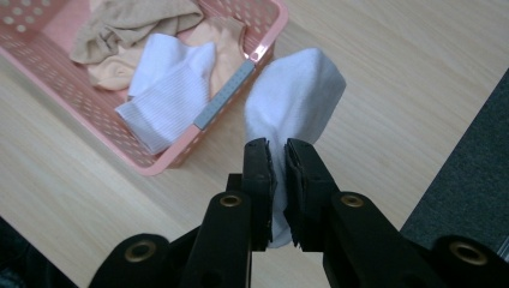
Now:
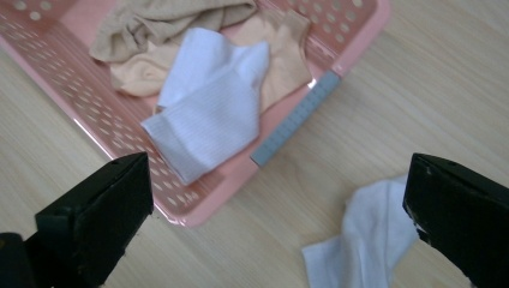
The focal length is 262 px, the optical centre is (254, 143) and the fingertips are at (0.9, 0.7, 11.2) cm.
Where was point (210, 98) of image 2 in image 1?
[169, 88]
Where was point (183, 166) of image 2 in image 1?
[150, 140]
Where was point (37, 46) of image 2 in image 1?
[26, 52]
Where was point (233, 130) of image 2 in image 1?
[189, 111]
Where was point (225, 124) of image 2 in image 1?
[182, 107]
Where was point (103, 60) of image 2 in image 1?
[82, 62]
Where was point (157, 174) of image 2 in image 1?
[130, 145]
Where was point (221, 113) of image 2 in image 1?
[179, 98]
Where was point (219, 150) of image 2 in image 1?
[178, 128]
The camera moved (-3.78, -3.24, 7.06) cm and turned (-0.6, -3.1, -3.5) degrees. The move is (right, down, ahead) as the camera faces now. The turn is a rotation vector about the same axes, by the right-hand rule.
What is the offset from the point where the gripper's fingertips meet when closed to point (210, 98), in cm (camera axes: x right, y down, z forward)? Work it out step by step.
Match in image 1: (169, 88)
Lens distortion: small
Corrected for the turn = (169, 88) rotated by (0.6, 3.1, 3.5) degrees = (188, 81)
Disparity in x = 188 - 210 = -22 px
Pixels from centre = 188 - 254 = -66 px
Depth = (focal length · move right - pixels from centre · move ahead) / disparity = (262 · (-3.78) - (-66) · 7.06) / (-22) = (-990.36 - (-465.96)) / (-22) = -524.4 / (-22) = 23.8 cm
Right of the camera = (x - centre x) · depth / focal length = (210 - 254) · 23.8 / 262 = -4.0 cm
Down from the camera = (y - centre y) · depth / focal length = (98 - 143) · 23.8 / 262 = -4.1 cm
Offset = (right, down, depth) - fingertips = (-4.0, -4.1, 23.8) - (0.9, 0.7, 11.2) = (-4.9, -4.8, 12.6) cm
Between the fingers? no
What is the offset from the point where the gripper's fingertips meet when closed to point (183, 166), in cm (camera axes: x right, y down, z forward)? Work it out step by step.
Match in image 1: (150, 140)
Lens distortion: small
Corrected for the turn = (150, 140) rotated by (0.6, 3.1, 3.5) degrees = (166, 132)
Disparity in y = 132 - 166 = -34 px
Pixels from centre = 132 - 143 = -11 px
Depth = (focal length · move down - pixels from centre · move ahead) / disparity = (262 · (-3.24) - (-11) · 7.06) / (-34) = (-848.88 - (-77.66)) / (-34) = -771.22 / (-34) = 22.7 cm
Right of the camera = (x - centre x) · depth / focal length = (183 - 254) · 22.7 / 262 = -6.2 cm
Down from the camera = (y - centre y) · depth / focal length = (166 - 143) · 22.7 / 262 = 2.0 cm
Offset = (right, down, depth) - fingertips = (-6.2, 2.0, 22.7) - (0.9, 0.7, 11.2) = (-7.1, 1.3, 11.5) cm
Between the fingers? no
